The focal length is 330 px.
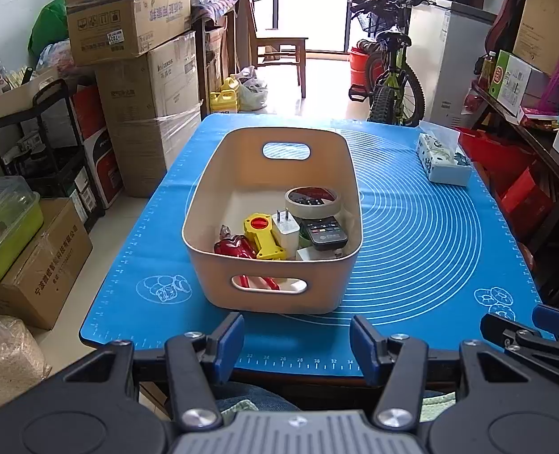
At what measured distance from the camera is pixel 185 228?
0.359m

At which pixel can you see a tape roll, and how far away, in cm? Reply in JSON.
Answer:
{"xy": [314, 201], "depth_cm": 51.1}

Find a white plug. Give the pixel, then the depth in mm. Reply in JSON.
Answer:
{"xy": [286, 229], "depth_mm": 449}

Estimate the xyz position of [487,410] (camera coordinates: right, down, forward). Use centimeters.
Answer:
(4.2, 3.7, 5.1)

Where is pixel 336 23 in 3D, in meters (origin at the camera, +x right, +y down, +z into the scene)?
(0.534, -2.038, 2.849)

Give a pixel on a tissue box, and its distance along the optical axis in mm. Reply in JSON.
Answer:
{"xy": [443, 162], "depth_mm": 596}

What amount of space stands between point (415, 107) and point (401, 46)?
0.670 metres

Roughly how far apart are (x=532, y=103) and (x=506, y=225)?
75.0 centimetres

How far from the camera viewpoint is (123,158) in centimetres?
122.1

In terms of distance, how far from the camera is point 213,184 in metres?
0.473

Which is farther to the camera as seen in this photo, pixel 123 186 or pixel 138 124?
pixel 123 186

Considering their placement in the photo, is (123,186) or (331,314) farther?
(123,186)

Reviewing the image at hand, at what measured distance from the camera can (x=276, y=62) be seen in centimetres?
204.4

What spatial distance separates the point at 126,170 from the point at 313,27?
258.7cm

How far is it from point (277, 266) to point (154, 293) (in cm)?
21.0

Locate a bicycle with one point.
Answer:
[388,79]

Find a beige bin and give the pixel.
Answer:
[271, 289]

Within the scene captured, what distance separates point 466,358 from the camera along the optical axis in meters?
0.075

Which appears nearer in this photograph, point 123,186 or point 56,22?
point 56,22

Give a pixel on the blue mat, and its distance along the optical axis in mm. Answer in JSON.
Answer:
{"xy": [423, 236], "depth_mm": 512}

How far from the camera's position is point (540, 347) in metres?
0.119

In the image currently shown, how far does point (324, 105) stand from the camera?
2091 mm

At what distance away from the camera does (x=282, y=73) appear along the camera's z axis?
8.165 ft
